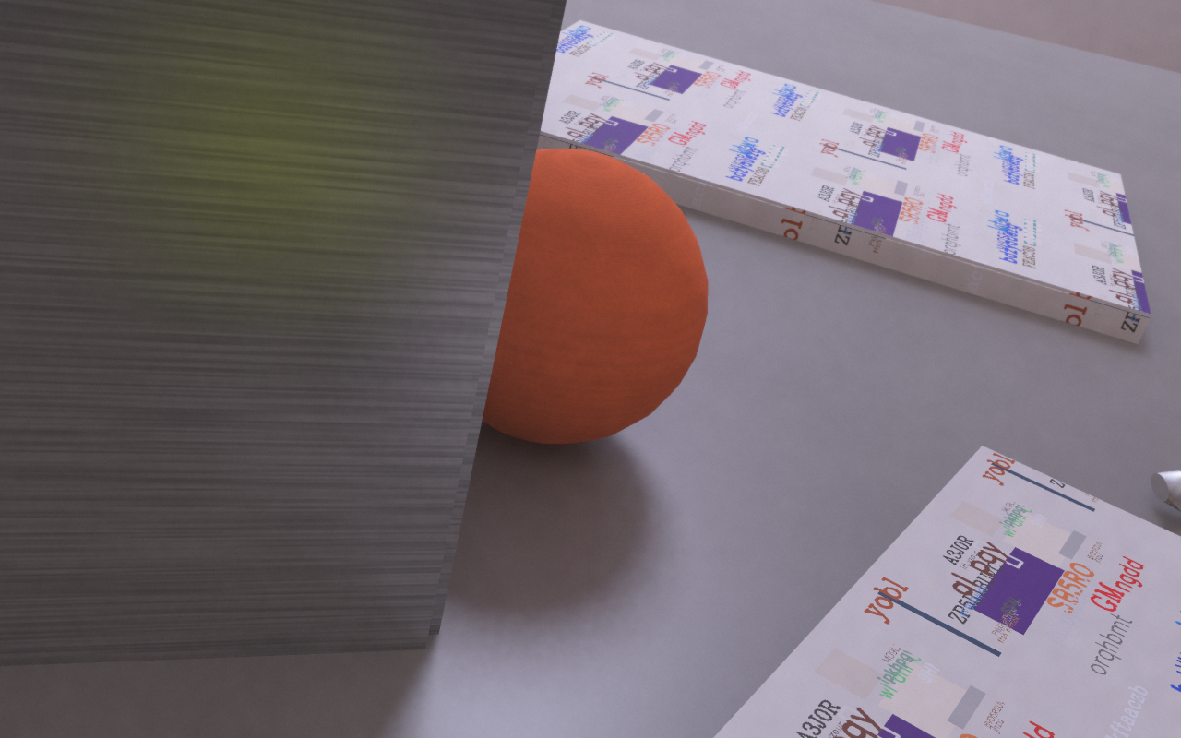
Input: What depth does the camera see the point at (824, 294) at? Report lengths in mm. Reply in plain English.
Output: I'd say 373 millimeters.
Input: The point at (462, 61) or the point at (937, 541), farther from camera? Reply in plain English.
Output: The point at (937, 541), by depth.
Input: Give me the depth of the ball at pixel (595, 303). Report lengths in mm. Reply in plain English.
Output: The ball at pixel (595, 303) sits about 239 millimeters away.
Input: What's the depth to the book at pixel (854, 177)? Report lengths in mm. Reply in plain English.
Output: It's 441 millimeters away.
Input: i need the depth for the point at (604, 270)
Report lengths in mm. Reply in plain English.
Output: The camera is 240 millimeters from the point at (604, 270).
